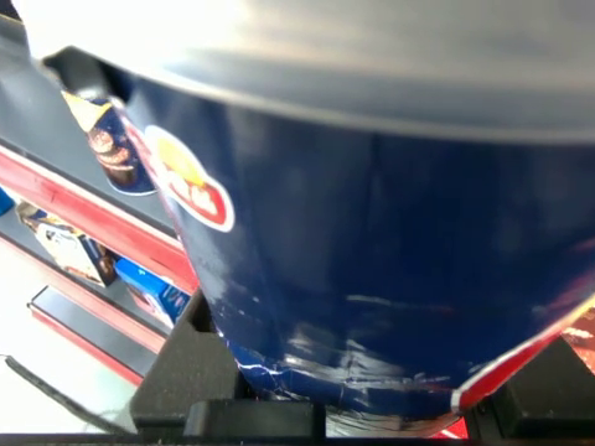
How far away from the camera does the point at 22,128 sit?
41.5 centimetres

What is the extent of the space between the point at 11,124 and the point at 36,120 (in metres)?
0.023

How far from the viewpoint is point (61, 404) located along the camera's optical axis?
1121 mm

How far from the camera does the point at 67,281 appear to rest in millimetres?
775

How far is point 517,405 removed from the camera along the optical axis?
67 mm

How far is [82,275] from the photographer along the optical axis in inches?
29.55

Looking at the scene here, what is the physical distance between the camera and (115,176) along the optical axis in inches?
13.29

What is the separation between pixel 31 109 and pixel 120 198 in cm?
17.7

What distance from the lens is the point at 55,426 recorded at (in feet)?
3.617

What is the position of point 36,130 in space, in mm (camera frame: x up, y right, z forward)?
(92, -258, 412)

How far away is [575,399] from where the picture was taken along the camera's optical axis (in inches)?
2.62

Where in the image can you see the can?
(398, 212)

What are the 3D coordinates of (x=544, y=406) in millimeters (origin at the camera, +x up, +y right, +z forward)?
(-31, 42, 65)

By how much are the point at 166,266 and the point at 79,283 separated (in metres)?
0.517
